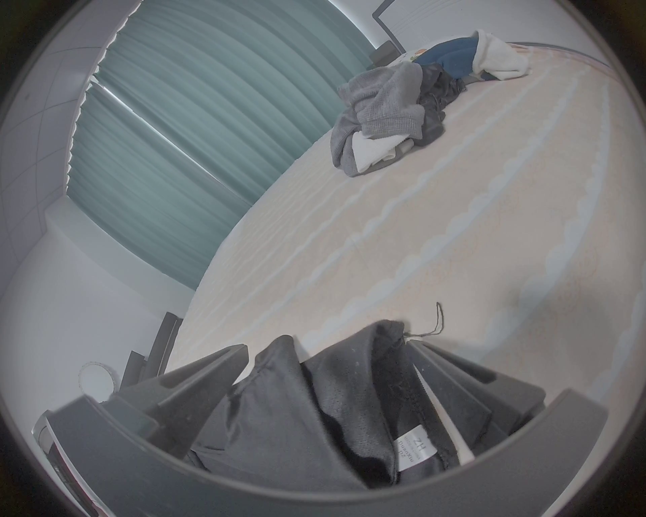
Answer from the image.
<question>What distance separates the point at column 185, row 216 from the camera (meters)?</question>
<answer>Looks like 1.485 m.</answer>
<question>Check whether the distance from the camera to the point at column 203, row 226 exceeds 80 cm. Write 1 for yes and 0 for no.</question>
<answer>1</answer>
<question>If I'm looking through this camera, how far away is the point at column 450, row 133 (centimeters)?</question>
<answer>Looks like 17.6 cm.</answer>
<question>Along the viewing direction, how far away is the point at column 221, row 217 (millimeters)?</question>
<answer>Approximately 1569 mm.</answer>
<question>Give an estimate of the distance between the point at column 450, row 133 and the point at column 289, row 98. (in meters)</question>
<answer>~1.390 m</answer>
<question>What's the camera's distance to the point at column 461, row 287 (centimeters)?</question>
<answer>Estimated at 9.7 cm.</answer>
